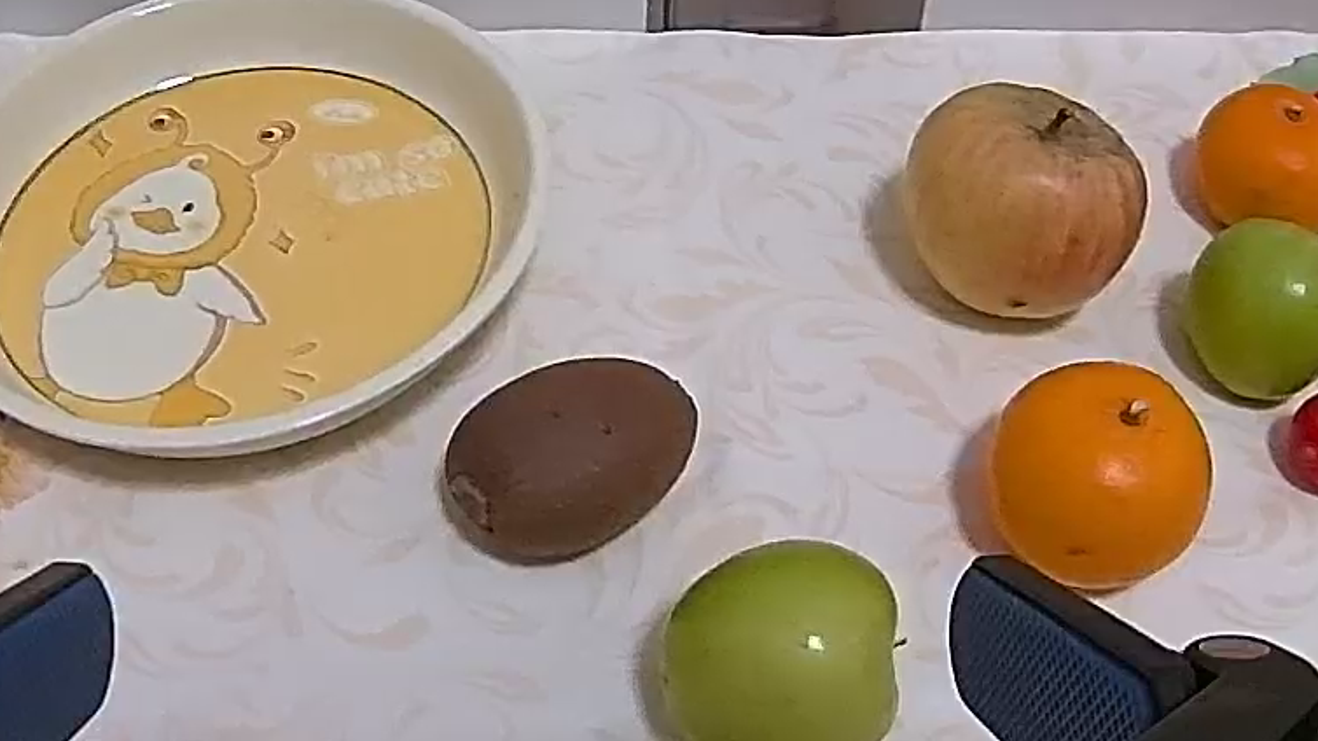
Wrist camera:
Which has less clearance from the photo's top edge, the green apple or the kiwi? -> The kiwi.
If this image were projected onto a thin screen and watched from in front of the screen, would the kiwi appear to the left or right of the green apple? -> Left.
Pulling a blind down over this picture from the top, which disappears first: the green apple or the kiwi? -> The kiwi.
